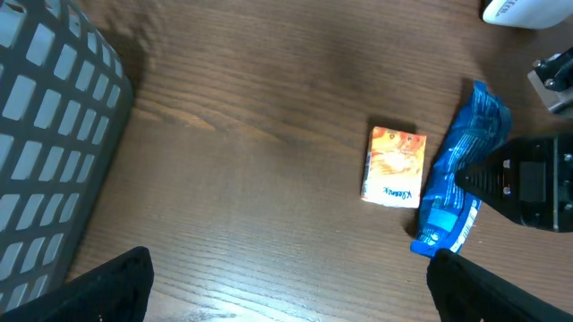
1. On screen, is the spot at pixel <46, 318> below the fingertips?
yes
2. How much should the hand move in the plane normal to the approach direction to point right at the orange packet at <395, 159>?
right 10.5 cm and down 5.2 cm
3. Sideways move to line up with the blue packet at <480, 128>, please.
right 19.5 cm
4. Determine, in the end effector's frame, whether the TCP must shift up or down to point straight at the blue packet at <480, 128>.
down
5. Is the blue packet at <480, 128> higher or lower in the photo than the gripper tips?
higher
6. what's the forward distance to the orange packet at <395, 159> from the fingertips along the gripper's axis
about 18.8 cm
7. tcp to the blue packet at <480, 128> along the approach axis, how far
about 20.8 cm
